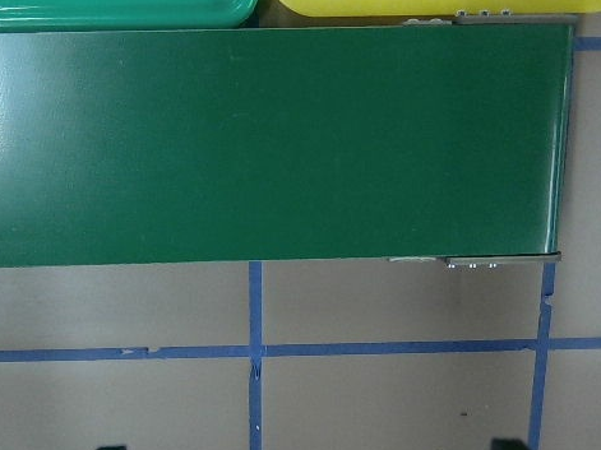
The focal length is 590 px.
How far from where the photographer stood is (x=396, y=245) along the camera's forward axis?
15.89 inches

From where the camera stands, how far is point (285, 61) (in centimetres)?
38.1

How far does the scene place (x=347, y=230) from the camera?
40.0 cm

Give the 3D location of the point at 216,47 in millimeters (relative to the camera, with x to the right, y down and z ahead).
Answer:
(-53, -112, 376)

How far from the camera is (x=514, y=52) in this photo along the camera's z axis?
1.287 ft

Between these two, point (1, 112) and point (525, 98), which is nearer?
point (1, 112)

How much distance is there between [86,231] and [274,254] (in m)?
0.127

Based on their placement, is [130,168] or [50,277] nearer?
[130,168]

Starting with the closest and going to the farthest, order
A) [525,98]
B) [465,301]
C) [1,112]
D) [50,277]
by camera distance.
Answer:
[1,112]
[525,98]
[50,277]
[465,301]

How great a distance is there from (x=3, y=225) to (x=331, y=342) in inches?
10.46

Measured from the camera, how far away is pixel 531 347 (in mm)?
507

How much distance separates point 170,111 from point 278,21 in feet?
0.392

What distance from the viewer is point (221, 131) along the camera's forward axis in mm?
384

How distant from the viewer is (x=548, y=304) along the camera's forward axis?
1.645 ft

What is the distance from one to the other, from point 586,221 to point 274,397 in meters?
0.290

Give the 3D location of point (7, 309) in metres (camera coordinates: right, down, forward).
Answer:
(-0.236, 0.068, 0.462)

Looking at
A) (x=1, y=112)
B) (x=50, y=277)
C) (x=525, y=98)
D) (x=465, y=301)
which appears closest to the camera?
(x=1, y=112)

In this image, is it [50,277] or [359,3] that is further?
[50,277]

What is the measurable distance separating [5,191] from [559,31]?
1.221 feet

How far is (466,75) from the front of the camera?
39.2 centimetres

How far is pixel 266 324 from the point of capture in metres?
0.483

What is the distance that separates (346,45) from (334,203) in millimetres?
101

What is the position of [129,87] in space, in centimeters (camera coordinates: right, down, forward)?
(-10.9, -8.8, 37.6)
